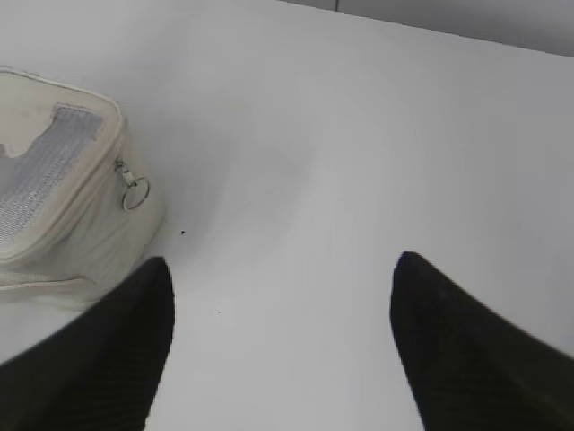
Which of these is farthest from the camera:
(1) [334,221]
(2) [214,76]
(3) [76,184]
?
(2) [214,76]

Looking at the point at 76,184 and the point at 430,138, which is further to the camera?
the point at 430,138

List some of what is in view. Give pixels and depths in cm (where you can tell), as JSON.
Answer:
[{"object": "ring", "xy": [135, 193]}, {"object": "bag", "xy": [81, 224], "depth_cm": 29.3}]

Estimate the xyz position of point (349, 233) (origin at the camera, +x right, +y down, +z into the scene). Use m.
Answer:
(0.058, 0.032, 0.420)

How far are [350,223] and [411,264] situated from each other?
317 mm

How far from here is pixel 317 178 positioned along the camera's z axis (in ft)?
1.477

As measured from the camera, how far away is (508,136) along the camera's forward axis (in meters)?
0.478

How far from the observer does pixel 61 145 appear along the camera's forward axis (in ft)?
0.957

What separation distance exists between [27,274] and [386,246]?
11.41 inches

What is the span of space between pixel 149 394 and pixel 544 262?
40.5cm

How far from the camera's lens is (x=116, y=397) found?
3.30 inches

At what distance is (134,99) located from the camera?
0.500 m

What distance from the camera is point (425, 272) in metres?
0.104

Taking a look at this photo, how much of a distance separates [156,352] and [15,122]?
26.9 cm

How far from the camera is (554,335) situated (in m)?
0.375

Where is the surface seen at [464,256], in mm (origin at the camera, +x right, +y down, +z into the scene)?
(162, 53, 409)

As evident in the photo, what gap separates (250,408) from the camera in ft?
1.133

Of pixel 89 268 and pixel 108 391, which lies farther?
pixel 89 268
